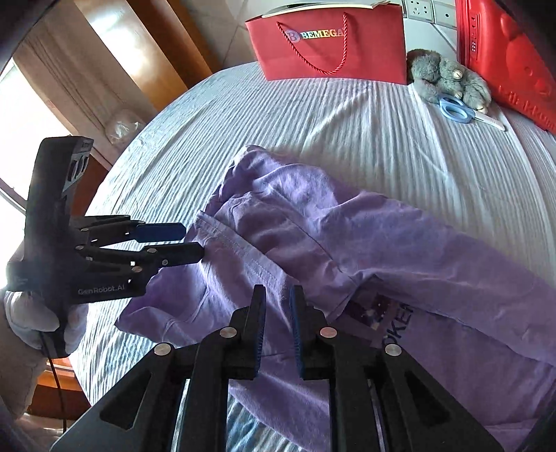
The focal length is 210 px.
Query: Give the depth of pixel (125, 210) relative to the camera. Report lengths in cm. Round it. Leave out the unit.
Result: 32
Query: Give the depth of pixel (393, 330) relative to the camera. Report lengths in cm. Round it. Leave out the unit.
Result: 12
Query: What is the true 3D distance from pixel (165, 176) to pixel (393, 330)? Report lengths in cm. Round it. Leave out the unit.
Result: 37
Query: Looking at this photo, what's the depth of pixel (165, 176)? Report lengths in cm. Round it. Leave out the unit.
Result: 31
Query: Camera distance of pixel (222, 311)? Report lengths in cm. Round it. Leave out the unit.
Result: 15
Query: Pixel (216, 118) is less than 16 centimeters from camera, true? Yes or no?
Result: No.
